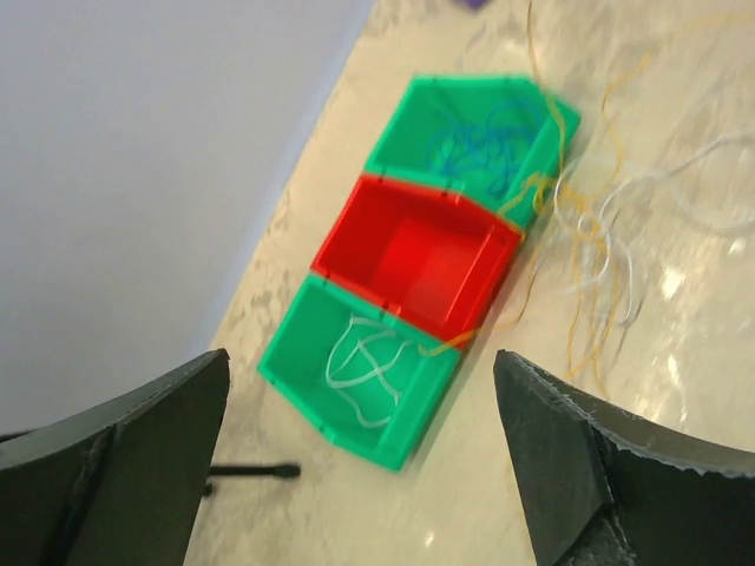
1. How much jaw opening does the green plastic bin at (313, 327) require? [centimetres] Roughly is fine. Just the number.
12
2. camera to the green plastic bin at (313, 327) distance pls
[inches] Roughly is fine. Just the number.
20
